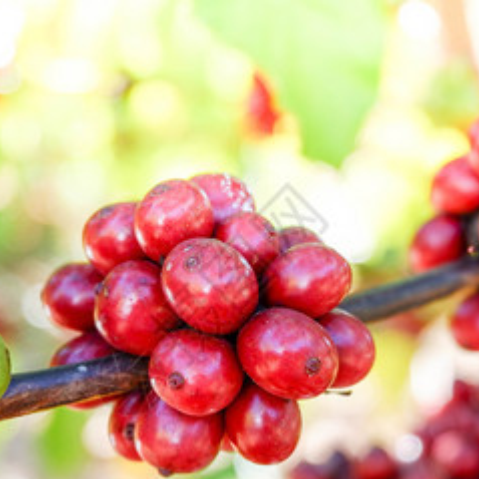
At what distance from the camera does the cluster of coffee cherries located at (207, 323) appear? -> 186 mm
At what distance from the camera does pixel (223, 275) appear? -> 180 mm
At what distance from the camera does pixel (189, 255) appear? -> 181 mm
At what distance from the camera does pixel (215, 9) appear? -> 251 mm
